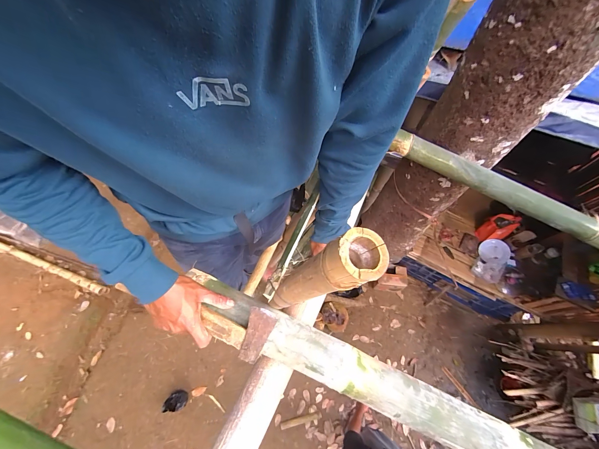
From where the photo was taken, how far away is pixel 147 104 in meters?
0.200

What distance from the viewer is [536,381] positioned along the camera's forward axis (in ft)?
6.354

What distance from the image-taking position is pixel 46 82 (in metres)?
0.172

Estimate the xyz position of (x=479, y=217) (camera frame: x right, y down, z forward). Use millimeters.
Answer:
(1521, -63, 2206)

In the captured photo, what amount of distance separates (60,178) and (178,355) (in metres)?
2.501

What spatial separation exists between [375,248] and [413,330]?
261.1 cm

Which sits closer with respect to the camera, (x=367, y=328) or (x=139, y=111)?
(x=139, y=111)

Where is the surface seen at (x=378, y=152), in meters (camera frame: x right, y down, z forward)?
(0.108, -0.099, 0.359)

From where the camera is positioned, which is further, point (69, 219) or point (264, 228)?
point (264, 228)

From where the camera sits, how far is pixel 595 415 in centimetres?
168.3

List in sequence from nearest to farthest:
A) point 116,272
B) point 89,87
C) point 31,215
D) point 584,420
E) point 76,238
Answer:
point 89,87, point 31,215, point 76,238, point 116,272, point 584,420

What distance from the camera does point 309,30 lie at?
0.180 metres

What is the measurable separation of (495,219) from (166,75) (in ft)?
8.344

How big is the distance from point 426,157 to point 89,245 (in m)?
0.629

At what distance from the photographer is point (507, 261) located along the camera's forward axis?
201.0cm

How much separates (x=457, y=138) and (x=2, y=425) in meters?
0.924

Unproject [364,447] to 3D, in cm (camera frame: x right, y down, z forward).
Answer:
(31.9, 110.3, 128.9)

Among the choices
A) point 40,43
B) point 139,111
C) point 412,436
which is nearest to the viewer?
point 40,43

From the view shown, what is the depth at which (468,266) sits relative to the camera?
2.132 meters

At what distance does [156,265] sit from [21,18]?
1.002 feet

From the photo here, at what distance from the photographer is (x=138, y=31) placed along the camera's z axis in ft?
0.514

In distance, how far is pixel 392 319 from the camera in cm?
247.8

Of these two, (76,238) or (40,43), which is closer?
(40,43)
